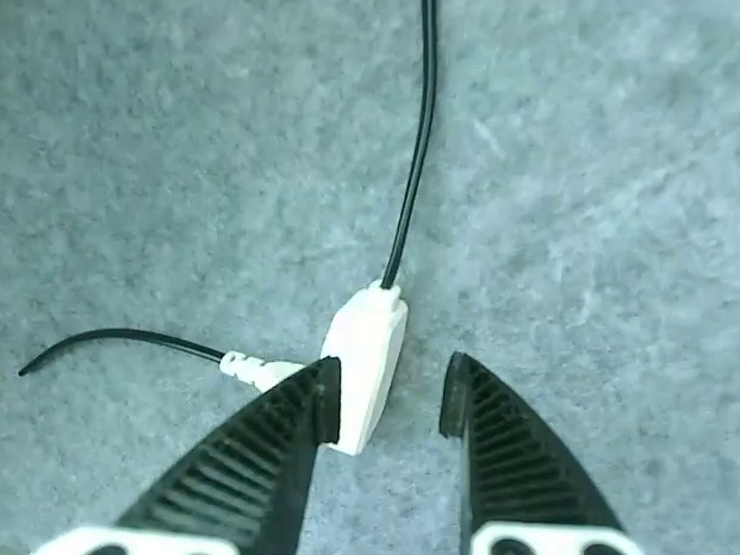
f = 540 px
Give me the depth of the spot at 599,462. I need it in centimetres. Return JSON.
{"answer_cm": 17.9}
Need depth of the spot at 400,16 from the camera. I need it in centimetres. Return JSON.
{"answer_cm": 15.9}
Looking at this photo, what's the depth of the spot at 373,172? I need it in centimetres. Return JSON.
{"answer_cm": 17.5}
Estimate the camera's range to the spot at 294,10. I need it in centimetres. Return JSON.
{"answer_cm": 16.9}
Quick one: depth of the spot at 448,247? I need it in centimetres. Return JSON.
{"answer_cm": 17.4}
